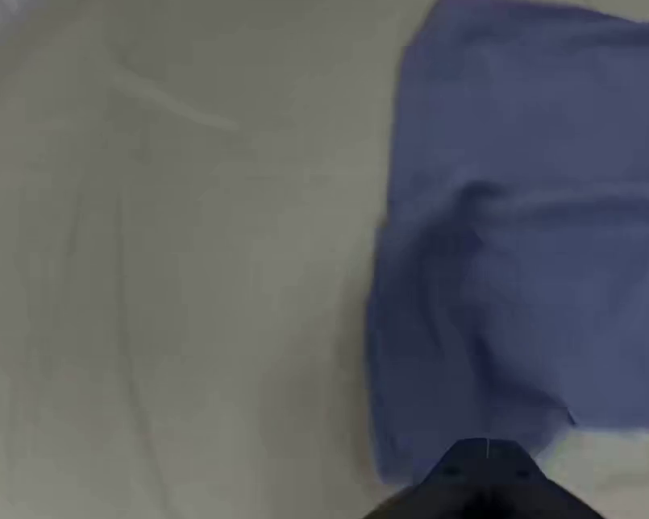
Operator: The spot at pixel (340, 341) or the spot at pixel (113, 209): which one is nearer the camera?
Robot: The spot at pixel (340, 341).
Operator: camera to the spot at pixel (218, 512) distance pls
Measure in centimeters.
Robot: 17.7 cm.
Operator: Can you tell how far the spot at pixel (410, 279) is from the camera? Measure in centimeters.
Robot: 21.3 cm.
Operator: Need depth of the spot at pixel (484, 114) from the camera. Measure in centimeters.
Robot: 26.4 cm.
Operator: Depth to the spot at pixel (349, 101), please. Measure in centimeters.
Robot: 29.1 cm.
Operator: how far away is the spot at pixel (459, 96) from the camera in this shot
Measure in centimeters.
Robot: 27.6 cm.
